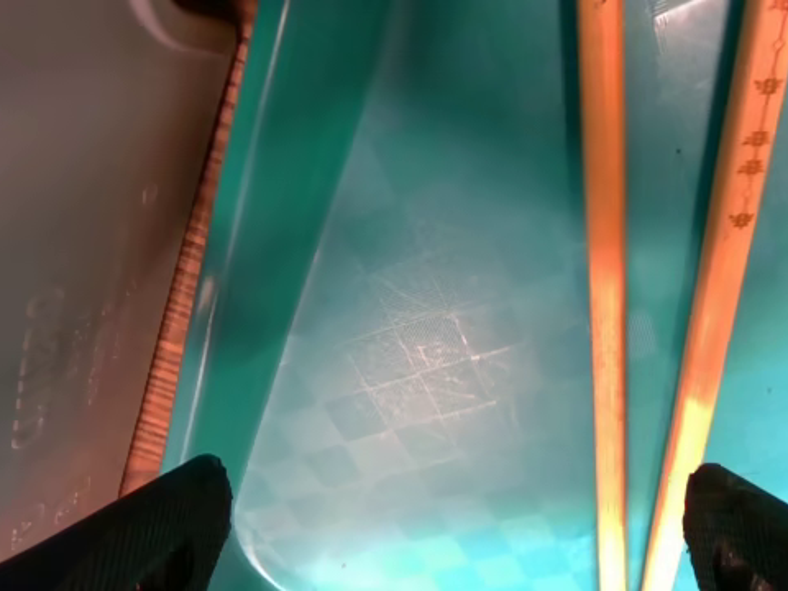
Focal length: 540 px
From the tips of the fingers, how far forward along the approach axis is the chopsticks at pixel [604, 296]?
about 2.3 centimetres
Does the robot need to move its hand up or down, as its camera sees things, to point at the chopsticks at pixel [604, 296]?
up
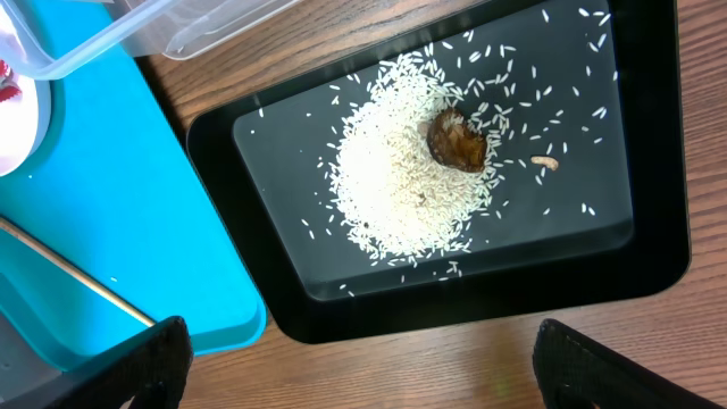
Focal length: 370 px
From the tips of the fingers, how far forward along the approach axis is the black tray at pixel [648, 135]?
about 13.5 centimetres
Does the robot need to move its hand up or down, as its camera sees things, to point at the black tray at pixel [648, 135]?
up
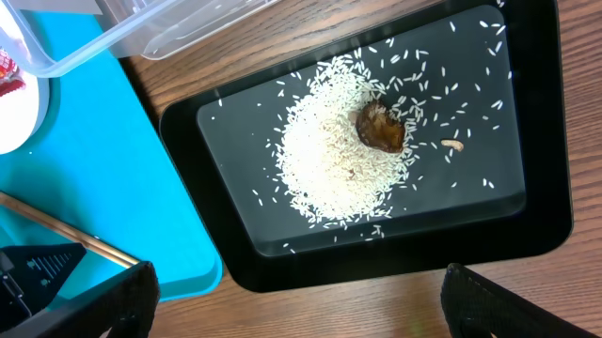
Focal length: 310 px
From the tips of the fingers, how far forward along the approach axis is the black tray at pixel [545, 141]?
about 12.7 centimetres
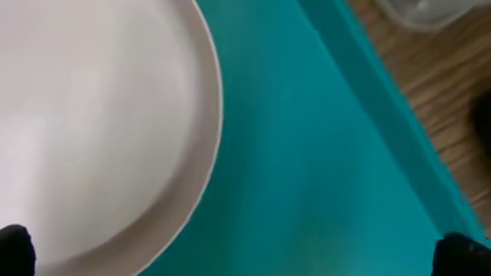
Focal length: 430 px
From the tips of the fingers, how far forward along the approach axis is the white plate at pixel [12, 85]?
about 10.9 centimetres
